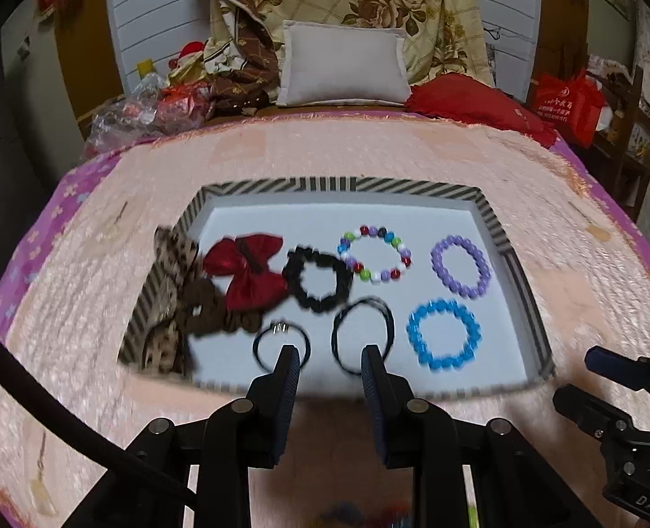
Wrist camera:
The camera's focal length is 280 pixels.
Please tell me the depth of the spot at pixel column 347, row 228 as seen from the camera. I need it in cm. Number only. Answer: 28.8
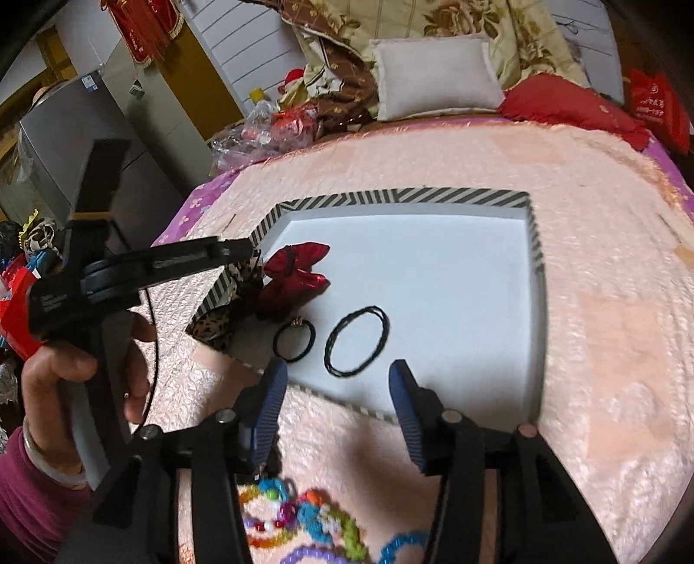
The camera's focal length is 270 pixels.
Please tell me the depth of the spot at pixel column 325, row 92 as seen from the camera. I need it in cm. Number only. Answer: 69.1
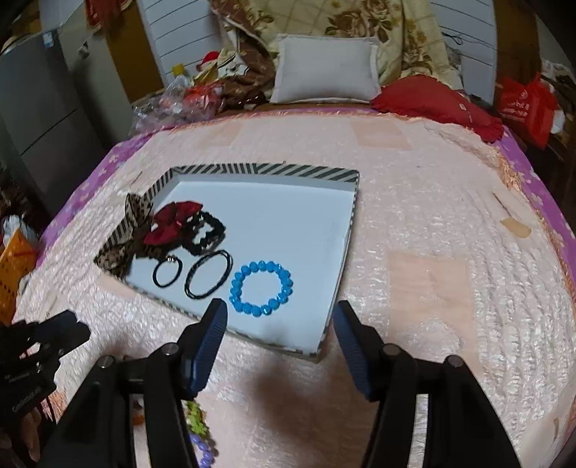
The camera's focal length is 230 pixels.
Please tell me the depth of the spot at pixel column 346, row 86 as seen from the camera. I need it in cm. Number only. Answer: 67.5
